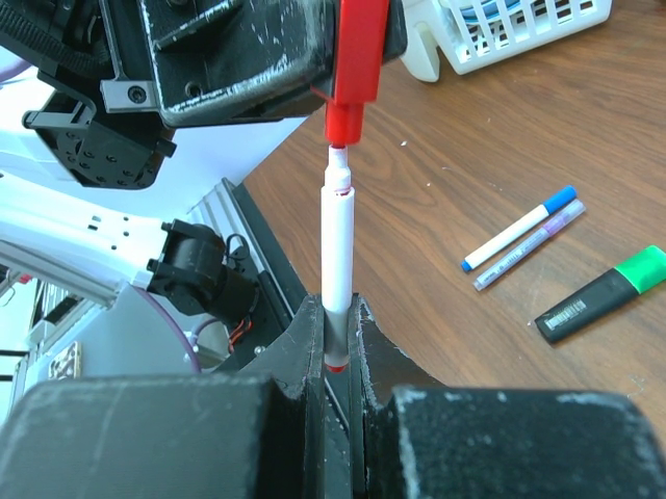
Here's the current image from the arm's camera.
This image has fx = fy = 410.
Q: Can you estimate how far the surface at (x=93, y=363) is from the surface at (x=640, y=392)?
A: 75.1 centimetres
Q: Give me the depth of the surface at (x=466, y=257).
A: 39.6 centimetres
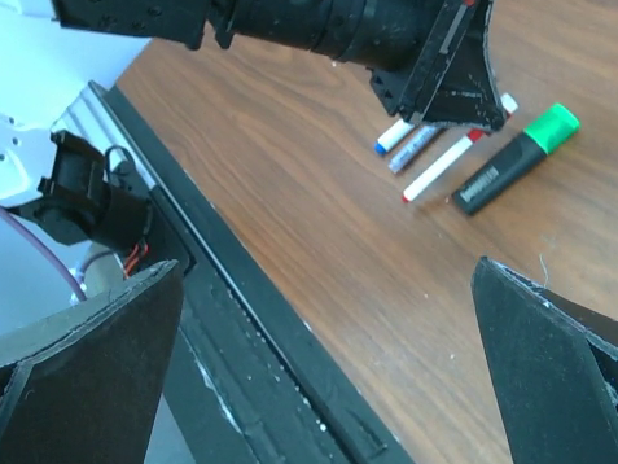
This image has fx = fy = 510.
Q: Can you estimate how far the surface at (x=246, y=320) is from the surface at (x=233, y=257)?
A: 6.7 centimetres
Q: Give me the depth of the surface at (x=283, y=26).
A: 26.6 centimetres
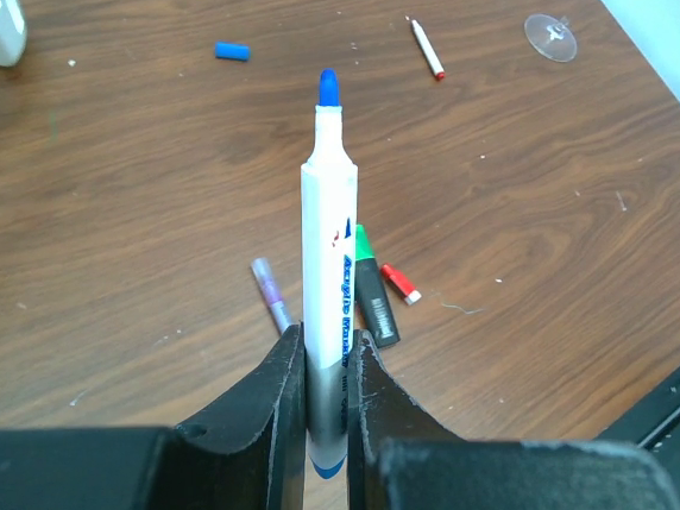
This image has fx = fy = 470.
Q: Can you estimate how far the surface at (x=130, y=82) is from the surface at (x=433, y=410)?
A: 38.2 centimetres
Q: Give me the depth of the surface at (x=303, y=88).
A: 46.1 centimetres
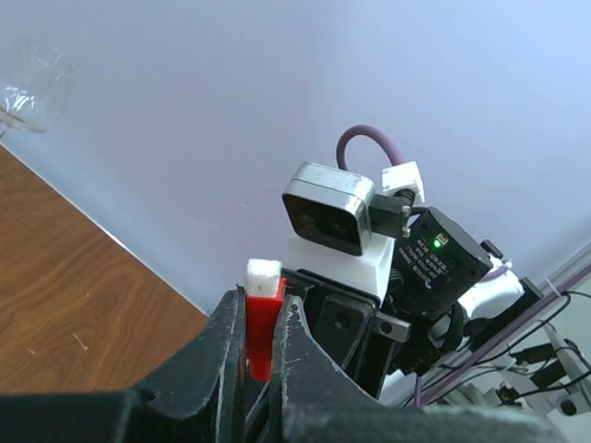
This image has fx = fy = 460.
Q: Can you estimate how far the surface at (x=270, y=282) is from the surface at (x=194, y=82)?
A: 64.0 centimetres
Q: Give me the depth of the surface at (x=216, y=346).
A: 10.1 centimetres
